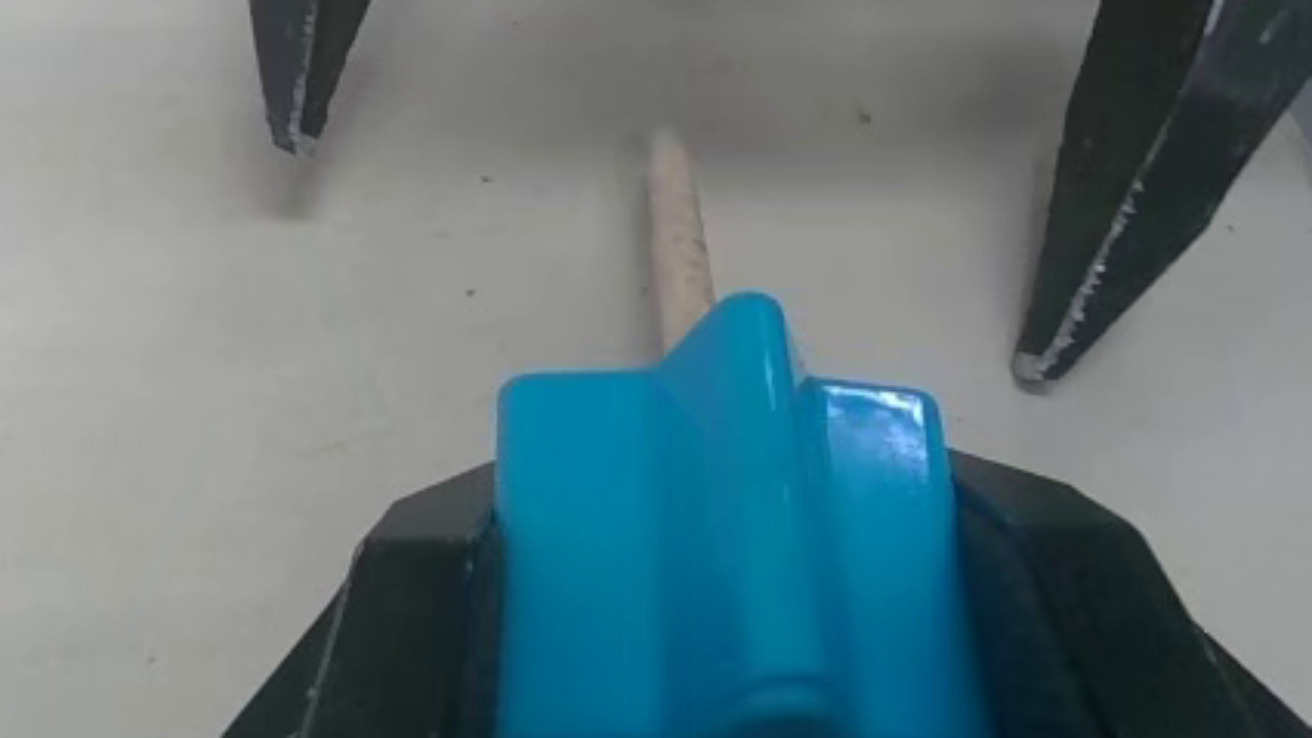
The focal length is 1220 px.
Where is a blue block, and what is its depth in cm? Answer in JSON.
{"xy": [730, 588], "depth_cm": 7.0}
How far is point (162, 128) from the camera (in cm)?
13.1
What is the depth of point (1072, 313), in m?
0.11
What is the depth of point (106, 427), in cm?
10.9
